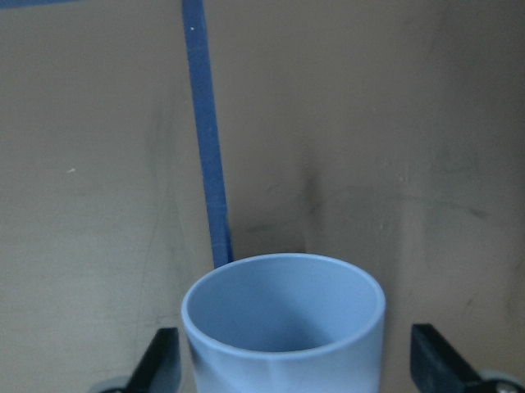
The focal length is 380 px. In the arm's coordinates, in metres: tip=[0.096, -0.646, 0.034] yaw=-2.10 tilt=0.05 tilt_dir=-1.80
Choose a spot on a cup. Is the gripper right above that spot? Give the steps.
Cup: at (276, 313)
Spot straight below the gripper: (292, 334)
Error right in the picture ≈ -0.005 m
Error up in the picture ≈ 0.001 m
Picture right, in the arm's axes = (cos(yaw), sin(yaw)) = (cos(-2.10), sin(-2.10)) = (-0.505, -0.863)
Picture up, in the arm's axes = (-sin(yaw), cos(yaw)) = (0.863, -0.505)
Move = error right × picture right + error up × picture up = -0.005 × (-0.505, -0.863) + 0.001 × (0.863, -0.505) = (0.003, 0.004) m
Goal = tip + move = (0.096, -0.646) + (0.003, 0.004) = (0.099, -0.642) m
Length of the move = √(0.003² + 0.004²) = 0.005 m
Lined up (within 0.02 m)? 0.005 < 0.02, so yes
